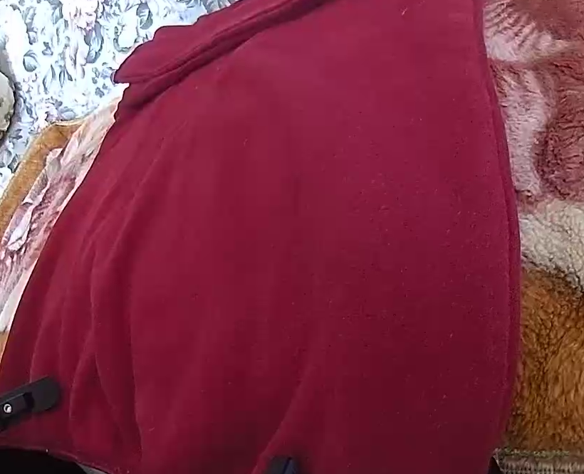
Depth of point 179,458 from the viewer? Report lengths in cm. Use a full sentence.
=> Looking through the camera, point 179,458 is about 13.9 centimeters away.
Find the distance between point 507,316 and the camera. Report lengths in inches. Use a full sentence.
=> Point 507,316 is at a depth of 3.7 inches.
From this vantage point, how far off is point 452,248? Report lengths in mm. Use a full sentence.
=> Point 452,248 is at a depth of 109 millimeters.
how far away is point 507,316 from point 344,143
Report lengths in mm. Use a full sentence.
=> The direct distance between point 344,143 and point 507,316 works out to 88 millimeters.
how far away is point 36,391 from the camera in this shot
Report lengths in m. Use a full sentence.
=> Point 36,391 is at a depth of 0.213 meters.
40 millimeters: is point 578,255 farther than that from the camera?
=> Yes.
